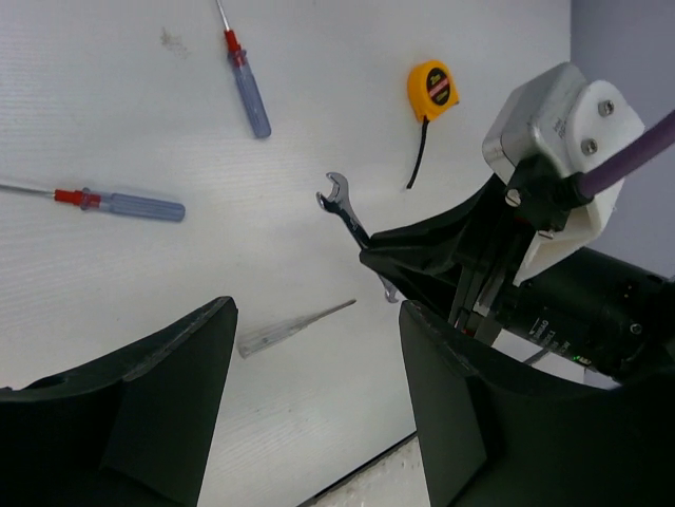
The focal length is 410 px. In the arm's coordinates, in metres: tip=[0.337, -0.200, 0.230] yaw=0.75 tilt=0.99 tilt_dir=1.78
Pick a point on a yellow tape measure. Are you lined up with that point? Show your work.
Yellow tape measure: pixel (432, 89)
Where the gripper would land if lowered vertically: (159, 263)
Offset right in the image ~ 0.274 m
Offset up in the image ~ 0.174 m
Image right, in the arm's axes = (cos(yaw), sin(yaw)) = (cos(0.75), sin(0.75)) = (0.732, 0.682)
Image up, in the arm's axes = (-sin(yaw), cos(yaw)) = (-0.682, 0.732)
Move = offset right * image right + offset up * image up = 0.274 * (0.732, 0.682) + 0.174 * (-0.682, 0.732) = (0.082, 0.314) m
Target = tip + move = (0.337, -0.200) + (0.082, 0.314) = (0.419, 0.114) m
Length of the move = sqrt(0.082**2 + 0.314**2) = 0.325 m
Lined up (within 0.02 m)? 0.325 >= 0.02, so no
